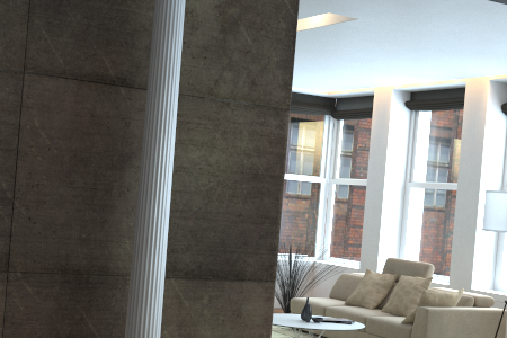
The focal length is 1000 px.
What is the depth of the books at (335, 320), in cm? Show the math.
Opposite edges: (312, 319), (358, 322)
Real size ≈ 42.4 cm
Size in pixels = √((358 − 312)² + (322 − 319)²) = 46 px
Depth = focal length × real size / size in pixels = 1000 × 42.4 / 46 = 921.7 cm
